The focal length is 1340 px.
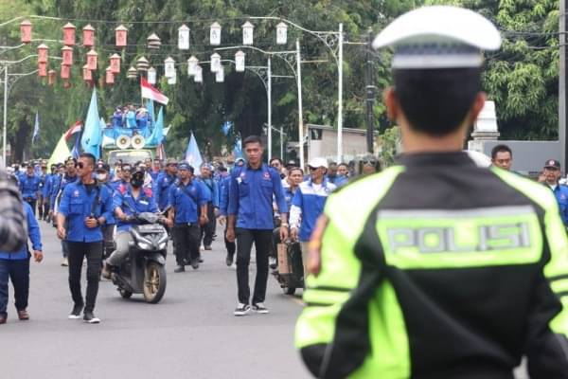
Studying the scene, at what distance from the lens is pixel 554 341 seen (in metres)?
3.03

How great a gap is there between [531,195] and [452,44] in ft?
1.38

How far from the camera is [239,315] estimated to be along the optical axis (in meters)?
14.2

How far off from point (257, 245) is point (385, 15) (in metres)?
40.4

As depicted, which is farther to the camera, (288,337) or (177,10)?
(177,10)

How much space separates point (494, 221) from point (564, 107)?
982 inches

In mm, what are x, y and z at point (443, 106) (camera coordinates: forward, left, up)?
(2998, -356, 185)

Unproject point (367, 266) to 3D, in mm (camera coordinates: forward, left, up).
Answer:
(2941, -184, -169)

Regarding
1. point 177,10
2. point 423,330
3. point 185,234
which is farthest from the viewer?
point 177,10

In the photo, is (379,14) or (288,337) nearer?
(288,337)

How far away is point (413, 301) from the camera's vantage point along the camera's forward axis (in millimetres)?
2918

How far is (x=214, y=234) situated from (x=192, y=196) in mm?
7798

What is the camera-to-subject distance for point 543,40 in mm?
39531

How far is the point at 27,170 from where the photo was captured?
39000mm

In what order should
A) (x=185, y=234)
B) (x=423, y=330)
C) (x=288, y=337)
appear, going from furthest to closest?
(x=185, y=234) → (x=288, y=337) → (x=423, y=330)

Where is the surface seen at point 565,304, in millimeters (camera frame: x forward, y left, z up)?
(3064, -643, -263)

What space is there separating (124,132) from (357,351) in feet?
157

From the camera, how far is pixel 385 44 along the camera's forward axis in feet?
9.82

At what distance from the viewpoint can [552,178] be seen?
15055 millimetres

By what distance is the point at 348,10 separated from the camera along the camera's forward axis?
5191 centimetres

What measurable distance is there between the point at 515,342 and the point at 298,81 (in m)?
44.7

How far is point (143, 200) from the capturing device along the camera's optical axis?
54.2 ft

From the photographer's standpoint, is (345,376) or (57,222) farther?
(57,222)
